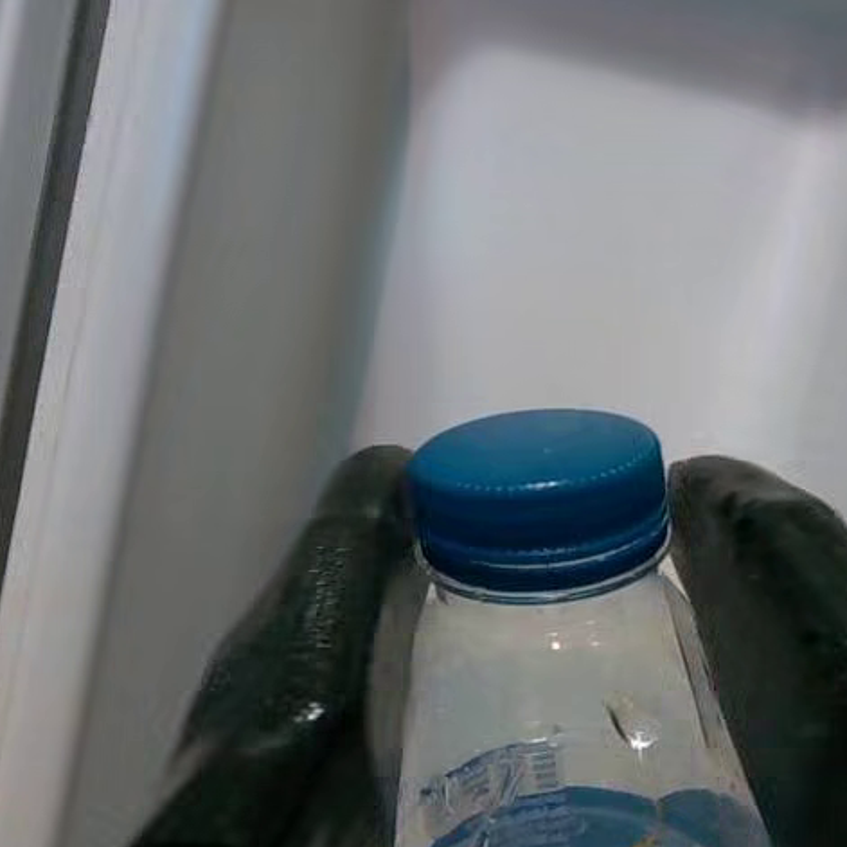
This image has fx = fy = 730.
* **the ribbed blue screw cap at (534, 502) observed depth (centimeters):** 7
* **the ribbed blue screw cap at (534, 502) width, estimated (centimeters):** 3
